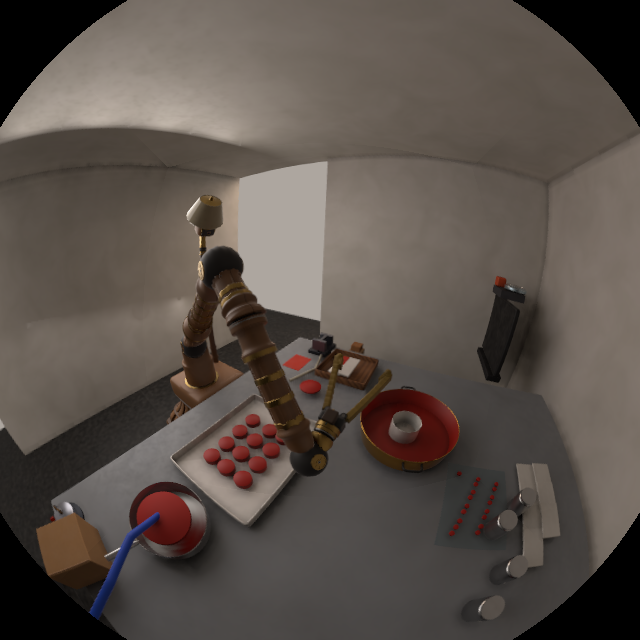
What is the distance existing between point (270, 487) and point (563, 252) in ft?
7.449

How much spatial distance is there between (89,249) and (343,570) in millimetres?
2590

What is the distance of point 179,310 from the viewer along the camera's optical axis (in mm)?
2243

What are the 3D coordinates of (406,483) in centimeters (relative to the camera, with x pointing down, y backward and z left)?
(58.2, -61.2, -30.8)

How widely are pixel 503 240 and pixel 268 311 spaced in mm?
4048

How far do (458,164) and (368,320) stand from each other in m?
1.754

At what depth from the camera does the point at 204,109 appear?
78.9 cm

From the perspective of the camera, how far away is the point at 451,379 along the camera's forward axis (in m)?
1.217

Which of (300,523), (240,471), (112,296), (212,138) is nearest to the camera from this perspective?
(300,523)

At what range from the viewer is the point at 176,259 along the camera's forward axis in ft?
6.773

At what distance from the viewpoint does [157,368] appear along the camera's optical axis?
206.3cm

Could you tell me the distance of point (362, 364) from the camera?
4.520ft

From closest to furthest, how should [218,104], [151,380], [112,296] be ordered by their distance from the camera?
[218,104] < [112,296] < [151,380]

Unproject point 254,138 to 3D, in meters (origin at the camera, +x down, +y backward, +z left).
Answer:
(-1.459, -1.342, 0.527)

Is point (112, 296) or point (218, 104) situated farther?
point (112, 296)

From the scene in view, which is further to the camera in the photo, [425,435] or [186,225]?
[186,225]

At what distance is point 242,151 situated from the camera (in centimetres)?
159.2

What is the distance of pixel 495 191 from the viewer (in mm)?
1275

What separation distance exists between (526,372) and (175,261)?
3635 mm

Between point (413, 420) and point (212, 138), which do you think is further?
point (212, 138)

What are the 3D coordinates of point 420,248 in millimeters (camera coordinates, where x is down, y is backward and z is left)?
(-629, -1779, -885)

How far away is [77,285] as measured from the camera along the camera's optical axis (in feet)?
3.665

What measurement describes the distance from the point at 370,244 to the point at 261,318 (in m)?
1.750
